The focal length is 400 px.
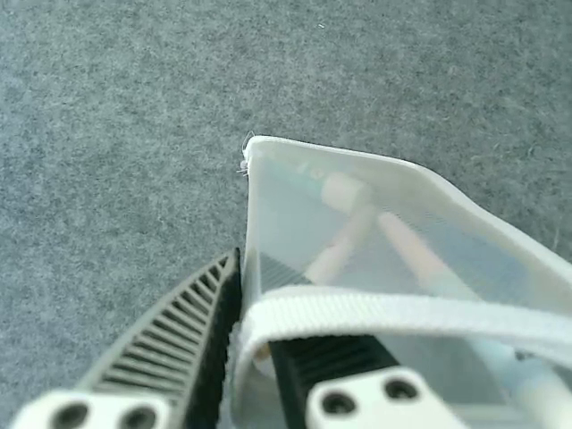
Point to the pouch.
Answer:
(358, 240)

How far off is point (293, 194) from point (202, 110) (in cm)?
8.6

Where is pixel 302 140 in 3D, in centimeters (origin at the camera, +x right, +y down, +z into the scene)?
(1.1, -5.2, 27.2)

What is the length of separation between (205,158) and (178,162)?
18 mm

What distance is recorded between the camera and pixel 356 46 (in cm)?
28.6

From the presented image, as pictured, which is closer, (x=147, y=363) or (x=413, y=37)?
(x=147, y=363)

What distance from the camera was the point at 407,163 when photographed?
10.70 inches

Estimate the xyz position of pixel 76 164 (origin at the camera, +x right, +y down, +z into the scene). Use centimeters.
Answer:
(-13.6, -3.4, 26.3)

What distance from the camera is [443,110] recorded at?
0.281 meters

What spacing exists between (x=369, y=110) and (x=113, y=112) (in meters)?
0.172

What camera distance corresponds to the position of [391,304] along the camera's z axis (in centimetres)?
9.4

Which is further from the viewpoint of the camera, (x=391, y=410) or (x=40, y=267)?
(x=40, y=267)

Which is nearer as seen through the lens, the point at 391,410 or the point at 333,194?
the point at 391,410

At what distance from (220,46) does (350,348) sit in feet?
0.824

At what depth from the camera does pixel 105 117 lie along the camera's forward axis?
26.9cm

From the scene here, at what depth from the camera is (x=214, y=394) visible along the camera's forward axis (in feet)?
0.302

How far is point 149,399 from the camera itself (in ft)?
0.240

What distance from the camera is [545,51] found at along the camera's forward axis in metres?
0.293
